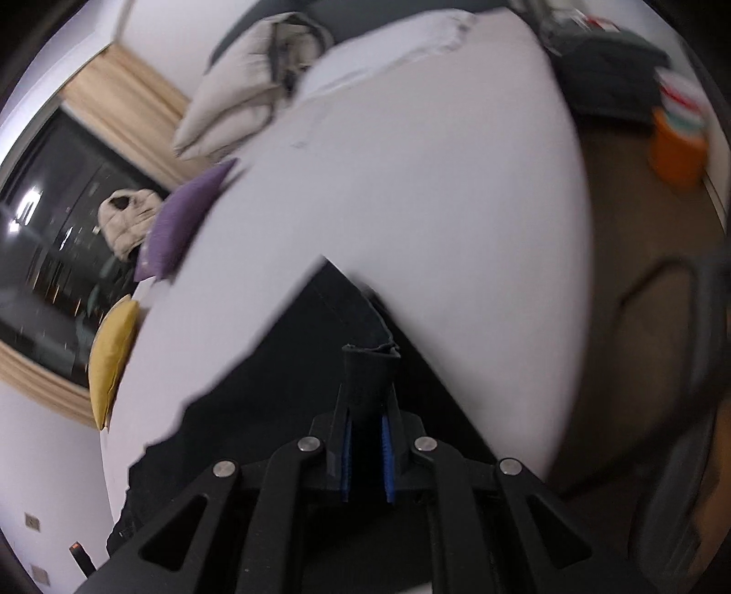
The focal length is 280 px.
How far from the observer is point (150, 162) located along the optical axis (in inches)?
67.45

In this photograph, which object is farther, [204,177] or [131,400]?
[204,177]

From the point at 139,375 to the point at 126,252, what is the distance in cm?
183.8

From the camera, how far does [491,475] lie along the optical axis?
6.4 cm

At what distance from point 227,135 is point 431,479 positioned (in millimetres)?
1549

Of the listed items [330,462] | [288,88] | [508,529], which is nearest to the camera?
[508,529]

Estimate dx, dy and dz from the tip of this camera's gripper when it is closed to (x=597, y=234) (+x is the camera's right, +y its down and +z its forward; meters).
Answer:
(0.175, -0.098, 0.020)

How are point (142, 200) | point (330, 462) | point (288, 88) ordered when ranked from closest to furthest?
point (330, 462) < point (288, 88) < point (142, 200)

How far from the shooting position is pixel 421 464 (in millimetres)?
71

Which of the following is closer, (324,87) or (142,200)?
(324,87)

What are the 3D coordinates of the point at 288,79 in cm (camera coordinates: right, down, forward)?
(-36.3, -114.2, 96.0)

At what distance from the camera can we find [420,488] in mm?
63

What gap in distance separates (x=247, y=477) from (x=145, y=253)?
85.4 cm

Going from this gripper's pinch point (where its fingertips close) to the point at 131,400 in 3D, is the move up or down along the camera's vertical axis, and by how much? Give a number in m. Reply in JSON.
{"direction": "down", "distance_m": 0.168}

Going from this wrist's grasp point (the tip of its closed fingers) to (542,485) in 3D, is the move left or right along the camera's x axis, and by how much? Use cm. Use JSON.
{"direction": "right", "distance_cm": 4.7}

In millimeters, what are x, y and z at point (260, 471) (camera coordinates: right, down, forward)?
(-30, 45, 68)

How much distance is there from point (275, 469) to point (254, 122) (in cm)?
142.9

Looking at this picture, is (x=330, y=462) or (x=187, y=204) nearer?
(x=330, y=462)

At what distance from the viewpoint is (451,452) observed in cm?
7.1

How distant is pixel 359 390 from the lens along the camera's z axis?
0.342ft

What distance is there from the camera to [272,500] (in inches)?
2.10

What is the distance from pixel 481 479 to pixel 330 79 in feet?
3.723

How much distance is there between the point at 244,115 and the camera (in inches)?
38.91

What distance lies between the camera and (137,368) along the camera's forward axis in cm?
52.1

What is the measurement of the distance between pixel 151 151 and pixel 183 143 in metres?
1.114

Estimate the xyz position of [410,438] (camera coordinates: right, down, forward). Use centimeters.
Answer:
(1.5, 3.8, 8.0)

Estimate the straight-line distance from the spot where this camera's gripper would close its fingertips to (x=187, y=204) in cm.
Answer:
79.0
